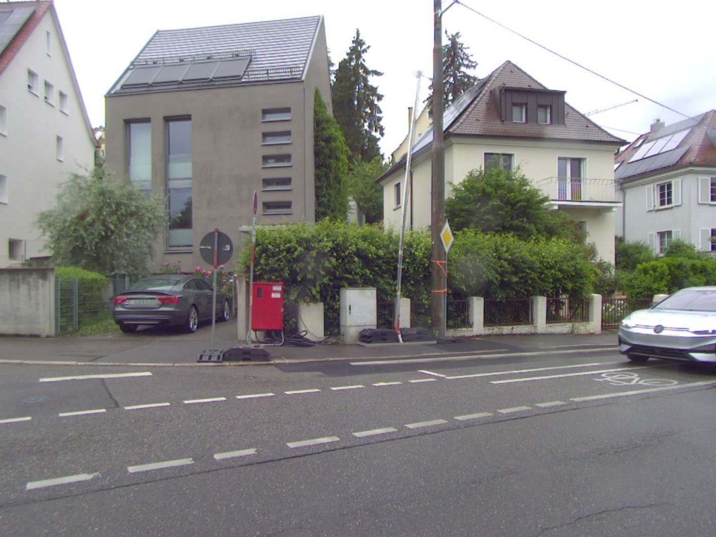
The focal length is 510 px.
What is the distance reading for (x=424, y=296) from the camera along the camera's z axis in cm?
1295

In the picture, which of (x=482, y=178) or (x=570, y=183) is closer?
(x=482, y=178)

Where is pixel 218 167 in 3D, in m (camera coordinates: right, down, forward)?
(-5.19, -3.60, 18.55)

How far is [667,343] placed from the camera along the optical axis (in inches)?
392

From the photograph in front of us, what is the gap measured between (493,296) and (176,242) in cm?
1172

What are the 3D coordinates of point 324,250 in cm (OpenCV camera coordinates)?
(-78, -38, 1150)

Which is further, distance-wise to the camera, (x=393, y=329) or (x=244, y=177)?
(x=244, y=177)

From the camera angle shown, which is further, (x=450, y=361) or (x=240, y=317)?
(x=240, y=317)

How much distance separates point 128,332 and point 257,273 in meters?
3.32

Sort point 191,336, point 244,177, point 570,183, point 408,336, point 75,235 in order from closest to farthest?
1. point 191,336
2. point 408,336
3. point 75,235
4. point 244,177
5. point 570,183

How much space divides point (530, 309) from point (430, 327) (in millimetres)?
4029

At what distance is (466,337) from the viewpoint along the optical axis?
12720 millimetres

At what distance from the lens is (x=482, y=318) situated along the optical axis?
47.2 feet

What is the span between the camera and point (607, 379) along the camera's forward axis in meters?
8.06

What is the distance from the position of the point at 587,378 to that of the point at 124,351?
7779 mm

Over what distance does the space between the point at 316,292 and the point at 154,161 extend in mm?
10687

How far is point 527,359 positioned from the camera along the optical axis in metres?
10.0

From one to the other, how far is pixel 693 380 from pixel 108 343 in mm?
10432

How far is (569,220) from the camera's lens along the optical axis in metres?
24.3

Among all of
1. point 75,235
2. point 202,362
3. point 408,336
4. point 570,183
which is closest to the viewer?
point 202,362

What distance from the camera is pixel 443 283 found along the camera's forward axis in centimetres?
1330

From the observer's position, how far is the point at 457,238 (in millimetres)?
13918

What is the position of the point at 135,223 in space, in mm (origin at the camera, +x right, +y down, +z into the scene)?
(-6544, -1283, 14424)
